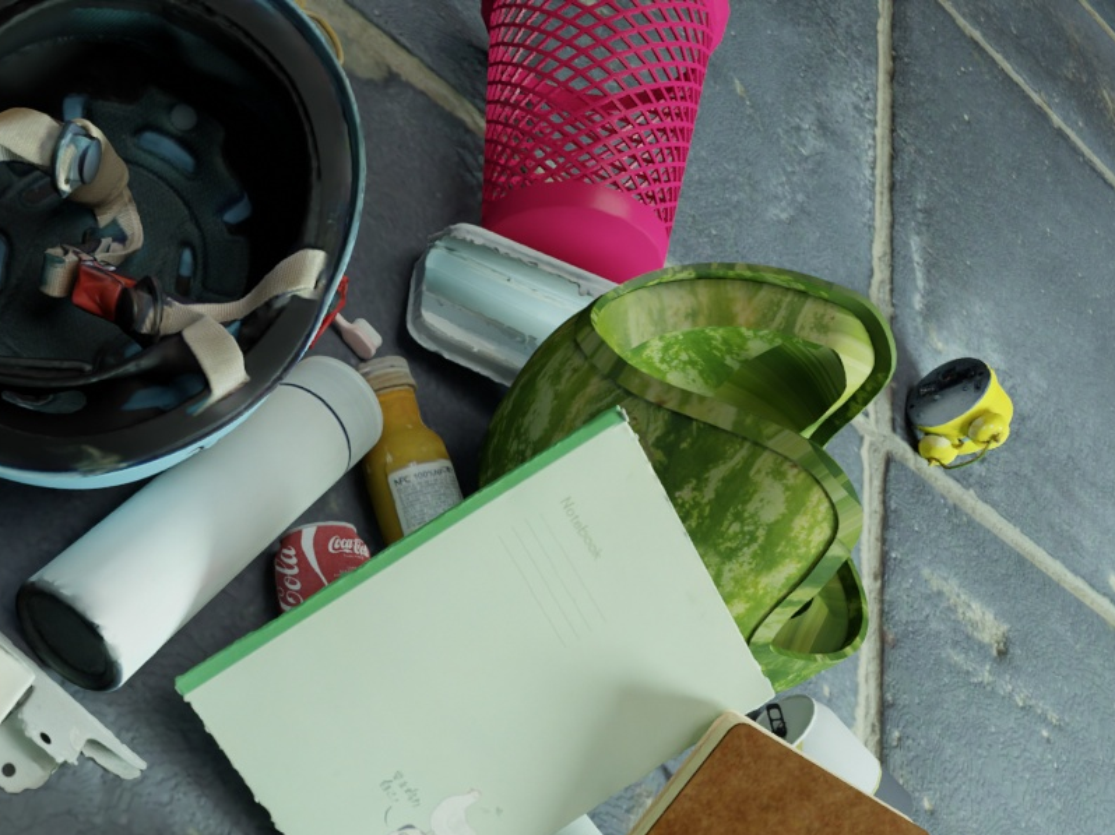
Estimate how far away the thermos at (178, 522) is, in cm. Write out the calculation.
Opposite edges: (40, 660), (373, 393)
Real span across the view ≈ 22.3 cm
Apparent span = √((373 - 40)² + (660 - 393)²) = 427 px
Focal length ≈ 1280 px
Distance from the camera = focal length · real span / apparent span = 1280 · 22.3 / 427 = 66.8 cm
